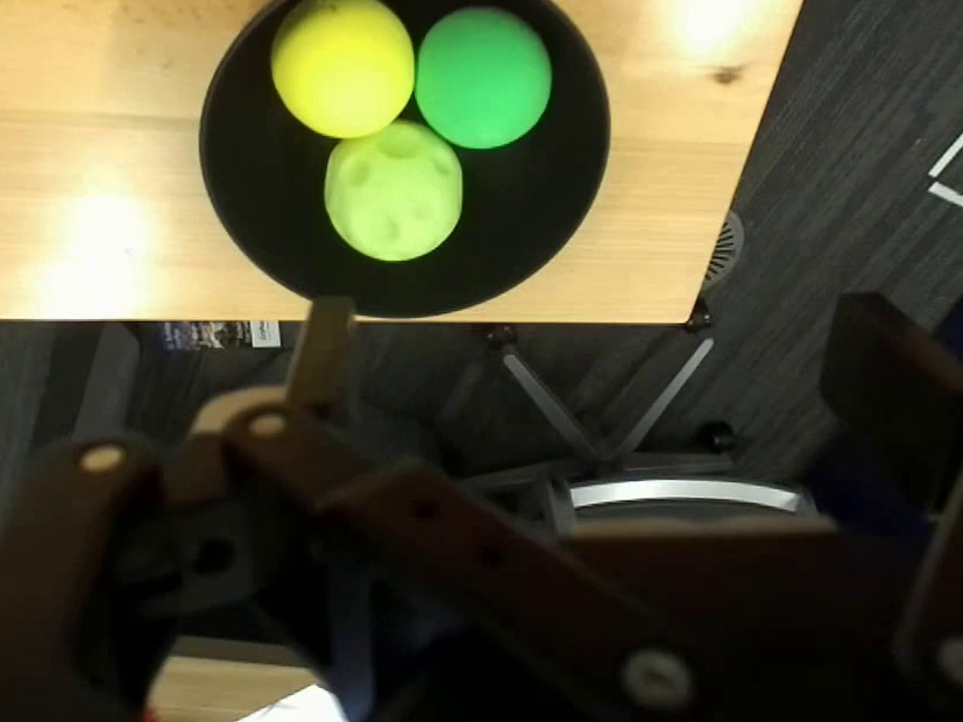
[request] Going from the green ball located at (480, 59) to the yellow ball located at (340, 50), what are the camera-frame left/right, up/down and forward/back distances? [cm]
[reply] 5.6 to the left, then 0.1 up, then 1.1 back
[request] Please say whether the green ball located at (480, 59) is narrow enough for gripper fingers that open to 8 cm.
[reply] yes
